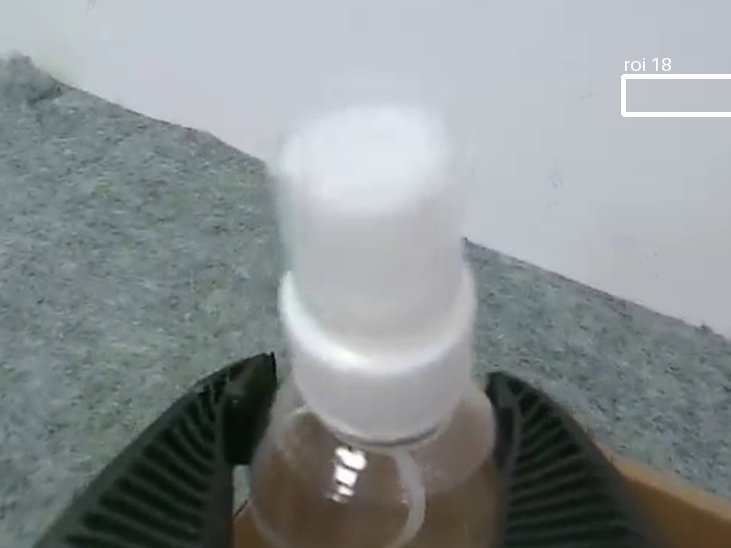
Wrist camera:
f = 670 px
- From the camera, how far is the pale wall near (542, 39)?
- It's 22.4 centimetres away.
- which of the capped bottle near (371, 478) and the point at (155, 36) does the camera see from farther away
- Looks like the point at (155, 36).
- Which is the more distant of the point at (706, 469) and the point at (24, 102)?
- The point at (24, 102) is more distant.
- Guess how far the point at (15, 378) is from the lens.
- 19.5 centimetres.
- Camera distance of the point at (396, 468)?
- The point at (396, 468) sits about 9.7 centimetres away.
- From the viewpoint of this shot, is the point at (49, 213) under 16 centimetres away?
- No.
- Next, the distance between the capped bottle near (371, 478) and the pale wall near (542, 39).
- I'd say 17.6 centimetres.
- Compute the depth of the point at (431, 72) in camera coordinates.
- Close to 25.1 centimetres.
